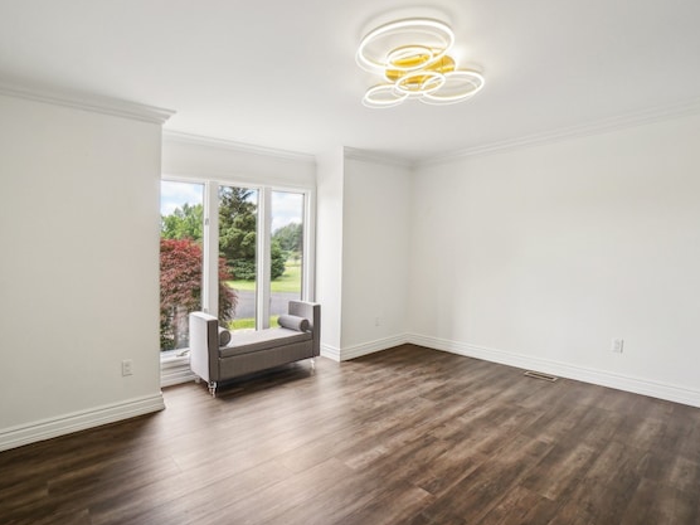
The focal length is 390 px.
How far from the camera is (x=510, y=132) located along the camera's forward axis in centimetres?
410

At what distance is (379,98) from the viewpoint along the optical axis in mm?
3112

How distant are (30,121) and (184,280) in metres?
1.87

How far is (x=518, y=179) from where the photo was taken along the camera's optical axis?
4.49 meters

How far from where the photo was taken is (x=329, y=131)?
12.9 ft

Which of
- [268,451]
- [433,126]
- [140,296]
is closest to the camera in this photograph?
[268,451]

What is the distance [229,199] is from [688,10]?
3.86 metres

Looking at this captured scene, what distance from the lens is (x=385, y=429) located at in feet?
9.61

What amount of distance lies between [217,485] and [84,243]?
2.00 meters

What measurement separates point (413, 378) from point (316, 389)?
41.2 inches

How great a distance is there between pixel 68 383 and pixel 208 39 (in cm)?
260

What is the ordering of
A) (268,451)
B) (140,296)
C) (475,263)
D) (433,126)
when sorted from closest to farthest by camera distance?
(268,451) → (140,296) → (433,126) → (475,263)

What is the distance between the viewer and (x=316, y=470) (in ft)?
7.83

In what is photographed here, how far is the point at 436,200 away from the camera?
206 inches

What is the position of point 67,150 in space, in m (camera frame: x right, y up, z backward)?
(-2.08, 0.82, -2.78)

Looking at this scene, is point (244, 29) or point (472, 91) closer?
point (244, 29)

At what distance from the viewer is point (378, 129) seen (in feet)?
12.8

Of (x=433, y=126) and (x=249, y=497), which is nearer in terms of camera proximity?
(x=249, y=497)

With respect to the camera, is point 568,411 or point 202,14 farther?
point 568,411

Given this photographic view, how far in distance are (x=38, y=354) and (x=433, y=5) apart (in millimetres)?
3343

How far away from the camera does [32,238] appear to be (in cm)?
265

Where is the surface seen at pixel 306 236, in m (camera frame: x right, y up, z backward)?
(-0.57, 0.34, -5.04)

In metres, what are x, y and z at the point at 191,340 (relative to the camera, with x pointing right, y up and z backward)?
(-1.57, -0.77, -3.80)
